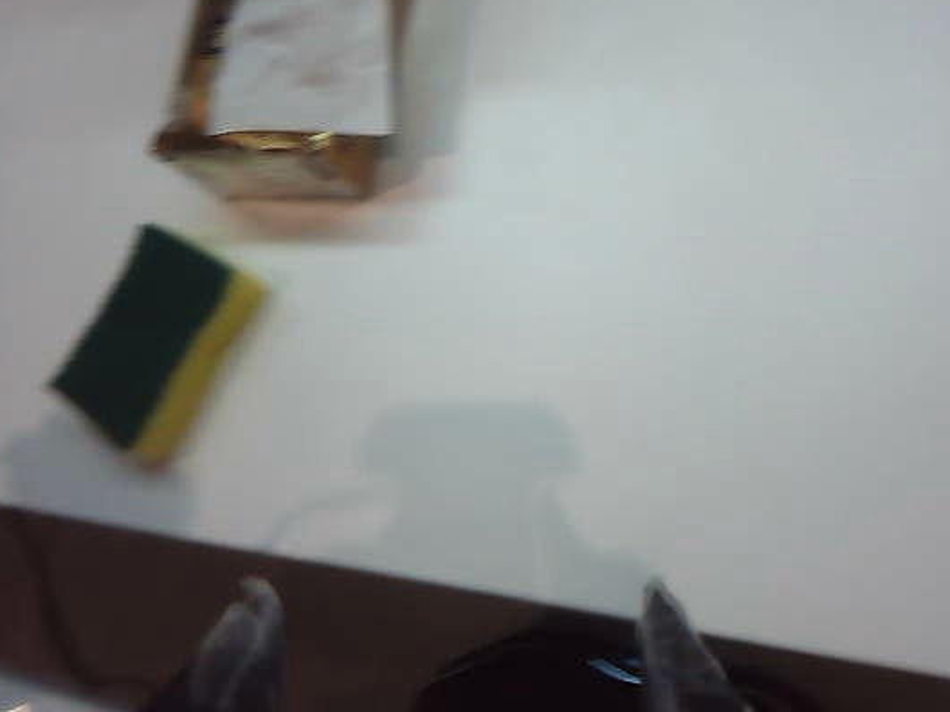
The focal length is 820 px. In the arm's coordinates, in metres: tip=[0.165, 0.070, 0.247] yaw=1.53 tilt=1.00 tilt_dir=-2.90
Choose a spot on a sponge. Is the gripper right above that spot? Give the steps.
Sponge: at (150, 339)
Spot straight below the gripper: (781, 612)
Offset right in the image: about -0.288 m
Offset up in the image: about 0.118 m
Image right, in the arm's axes = (cos(yaw), sin(yaw)) = (cos(1.53), sin(1.53)) = (0.041, 0.999)
Image up, in the arm's axes = (-sin(yaw), cos(yaw)) = (-0.999, 0.041)
Move = offset right * image right + offset up * image up = -0.288 * (0.041, 0.999) + 0.118 * (-0.999, 0.041) = (-0.130, -0.283) m
New position = tip + move = (0.165, 0.070) + (-0.130, -0.283) = (0.035, -0.213) m
Length of the move = sqrt((-0.130)^2 + (-0.283)^2) = 0.311 m
Lined up (within 0.02 m)? 0.311 >= 0.02, so no
